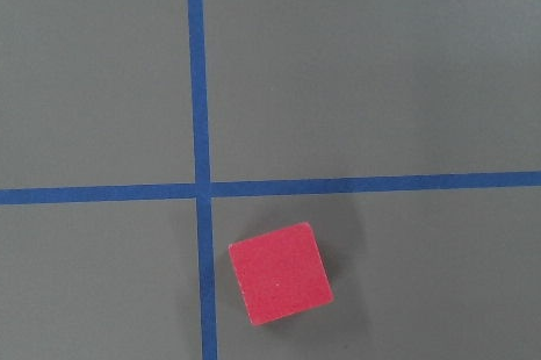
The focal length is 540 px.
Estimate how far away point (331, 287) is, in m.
0.360
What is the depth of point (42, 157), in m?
0.349
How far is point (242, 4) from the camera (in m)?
0.354
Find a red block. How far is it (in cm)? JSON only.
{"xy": [282, 280], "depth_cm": 30.7}
